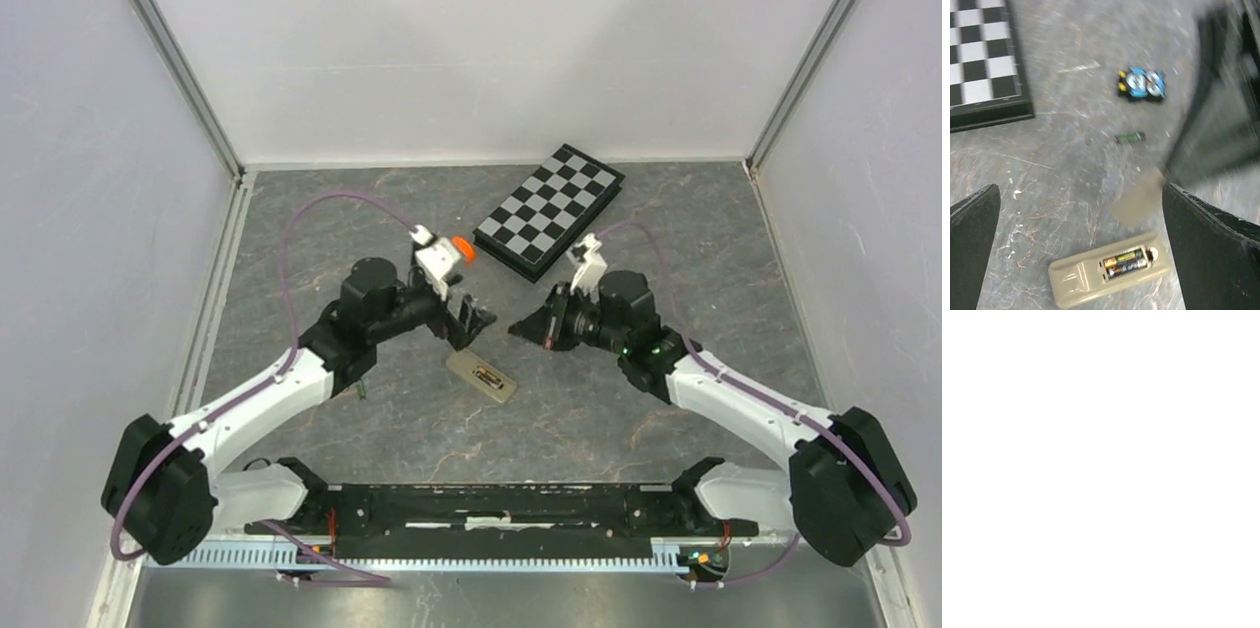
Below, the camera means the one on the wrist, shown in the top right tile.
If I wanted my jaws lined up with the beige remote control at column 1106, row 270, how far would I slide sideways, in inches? Right 1.0 inches
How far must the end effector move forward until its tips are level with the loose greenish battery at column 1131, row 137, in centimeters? 18.3 centimeters
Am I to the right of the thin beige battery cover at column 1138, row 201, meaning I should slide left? No
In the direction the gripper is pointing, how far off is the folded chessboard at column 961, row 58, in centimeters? 27.1 centimeters
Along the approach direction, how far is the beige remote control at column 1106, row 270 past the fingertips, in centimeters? 1.4 centimeters
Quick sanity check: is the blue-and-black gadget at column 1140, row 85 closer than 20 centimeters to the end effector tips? No
